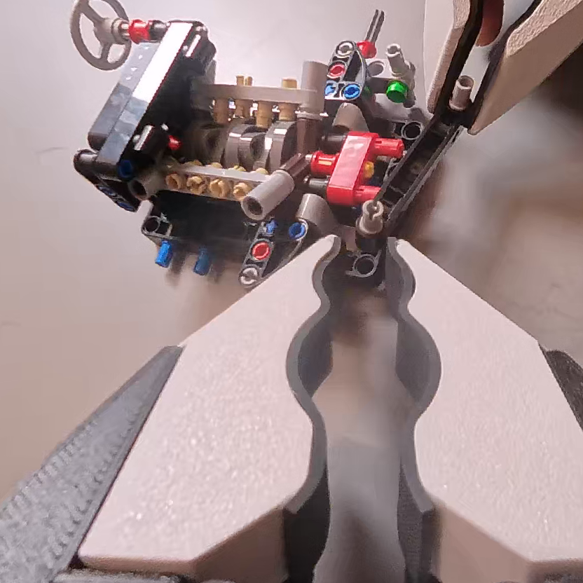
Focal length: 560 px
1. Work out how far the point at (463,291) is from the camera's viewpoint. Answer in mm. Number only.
107
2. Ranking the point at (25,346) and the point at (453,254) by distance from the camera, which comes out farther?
point at (25,346)
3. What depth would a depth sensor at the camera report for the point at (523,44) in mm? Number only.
138
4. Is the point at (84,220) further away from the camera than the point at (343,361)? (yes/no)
Yes
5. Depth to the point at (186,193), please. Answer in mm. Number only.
181
